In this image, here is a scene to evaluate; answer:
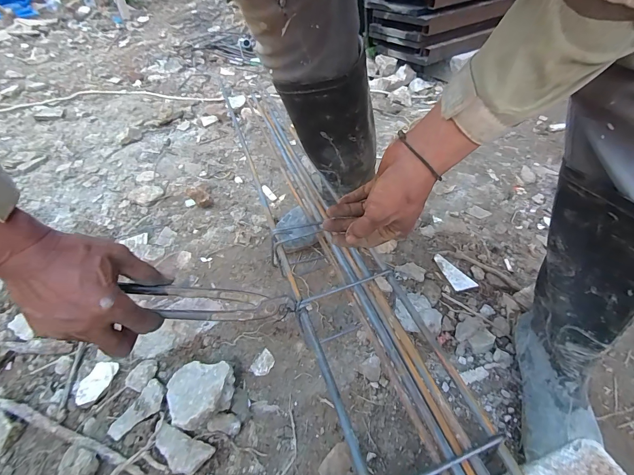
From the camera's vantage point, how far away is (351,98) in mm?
463

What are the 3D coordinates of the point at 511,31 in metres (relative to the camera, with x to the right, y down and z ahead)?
(0.145, -0.153, 0.230)

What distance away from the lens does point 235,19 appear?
186.2cm

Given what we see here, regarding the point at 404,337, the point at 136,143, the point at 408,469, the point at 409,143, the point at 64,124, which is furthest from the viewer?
the point at 64,124

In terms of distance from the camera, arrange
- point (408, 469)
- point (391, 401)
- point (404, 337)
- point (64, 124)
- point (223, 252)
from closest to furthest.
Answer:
point (404, 337)
point (408, 469)
point (391, 401)
point (223, 252)
point (64, 124)

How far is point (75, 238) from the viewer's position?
304 mm

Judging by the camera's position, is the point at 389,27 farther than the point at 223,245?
Yes

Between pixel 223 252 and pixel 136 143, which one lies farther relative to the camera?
pixel 136 143

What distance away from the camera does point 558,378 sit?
41.9cm

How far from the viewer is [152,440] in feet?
1.604

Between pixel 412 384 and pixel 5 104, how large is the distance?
1.765 meters

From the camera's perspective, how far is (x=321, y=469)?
45.8 centimetres

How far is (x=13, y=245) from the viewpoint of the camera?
0.274m

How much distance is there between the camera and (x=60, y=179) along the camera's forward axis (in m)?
0.920

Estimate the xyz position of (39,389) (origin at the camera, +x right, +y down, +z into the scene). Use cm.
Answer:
(-47.1, 25.9, 56.6)

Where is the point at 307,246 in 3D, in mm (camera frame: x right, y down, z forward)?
(-19, 19, 701)

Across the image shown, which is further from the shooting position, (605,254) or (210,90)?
(210,90)

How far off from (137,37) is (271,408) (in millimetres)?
2166

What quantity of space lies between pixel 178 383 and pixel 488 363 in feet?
1.677

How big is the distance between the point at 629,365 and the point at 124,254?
0.756m

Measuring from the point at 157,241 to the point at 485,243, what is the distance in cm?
73.3

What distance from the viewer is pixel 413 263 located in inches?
25.44

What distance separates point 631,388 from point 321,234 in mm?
542
